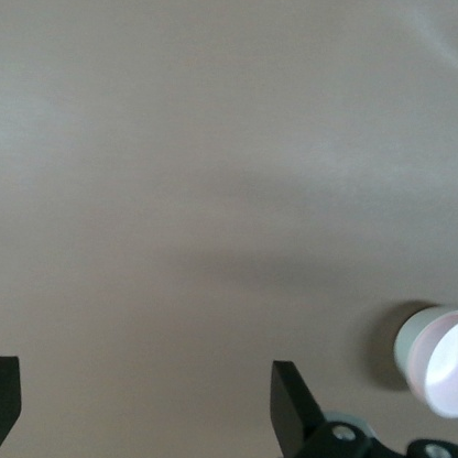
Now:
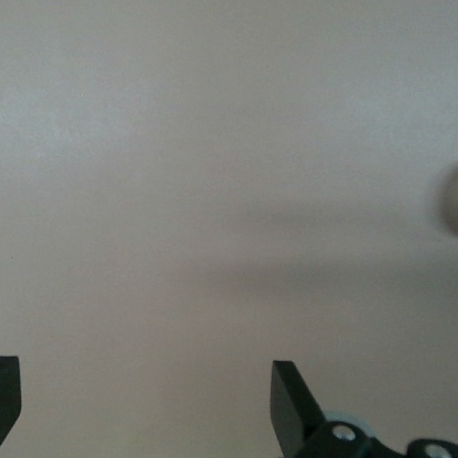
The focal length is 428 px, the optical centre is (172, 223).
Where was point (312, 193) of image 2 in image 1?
[217, 325]
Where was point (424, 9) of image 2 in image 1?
[371, 123]
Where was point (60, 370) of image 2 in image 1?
out of view
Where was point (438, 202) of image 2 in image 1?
[364, 347]
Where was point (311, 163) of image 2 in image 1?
[219, 290]
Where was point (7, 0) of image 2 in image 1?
out of view
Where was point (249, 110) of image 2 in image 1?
[149, 219]
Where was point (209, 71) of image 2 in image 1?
[103, 165]
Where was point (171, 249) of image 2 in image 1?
[36, 378]
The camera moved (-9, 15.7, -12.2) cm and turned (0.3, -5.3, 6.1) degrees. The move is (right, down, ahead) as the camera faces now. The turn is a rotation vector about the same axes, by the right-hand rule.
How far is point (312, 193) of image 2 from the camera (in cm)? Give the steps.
Same point in image 1: (217, 325)
Lens distortion: small
Corrected for the turn = (217, 325) rotated by (-0.3, 5.3, -6.1) degrees = (269, 321)
Disparity in y = 321 - 193 = 128 px
Pixels from centre = 321 - 223 = 98 px
Depth = (focal length * move down - pixels from centre * move ahead) / disparity = (428 * 15.7 - 98 * (-12.2)) / 128 = (6719.6 - (-1195.6)) / 128 = 7915.2 / 128 = 61.8 cm
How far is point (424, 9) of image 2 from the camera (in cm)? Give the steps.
Same point in image 1: (371, 123)
Lens distortion: small
Corrected for the turn = (371, 123) rotated by (-0.3, 5.3, -6.1) degrees = (409, 97)
Disparity in y = 97 - 9 = 88 px
Pixels from centre = 97 - 223 = -126 px
Depth = (focal length * move down - pixels from centre * move ahead) / disparity = (428 * 15.7 - (-126) * (-12.2)) / 88 = (6719.6 - 1537.2) / 88 = 5182.4 / 88 = 58.9 cm
